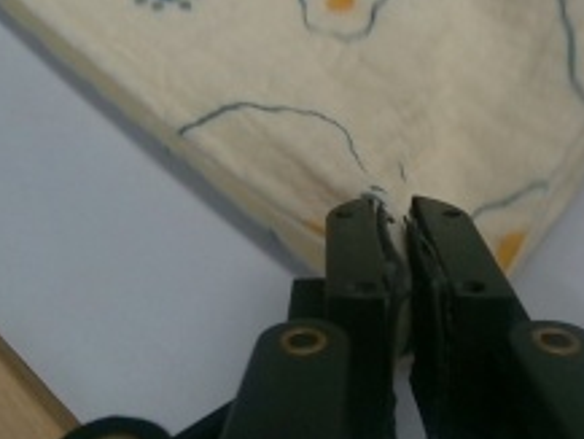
How far back from the lens is the point at column 294, row 197? Measure in m. Leave out the unit.
Answer: 0.128
I need to know if the point at column 391, row 184 is closer than 0.09 m to the camera. (Y/N)
Answer: N
quick q: the point at column 445, row 103 farther from cam than the point at column 561, row 173? (Y/N)
Answer: Y
How far from the camera would you say the point at column 380, row 354 is? Measure in m. Leave out the unit.
Answer: 0.076
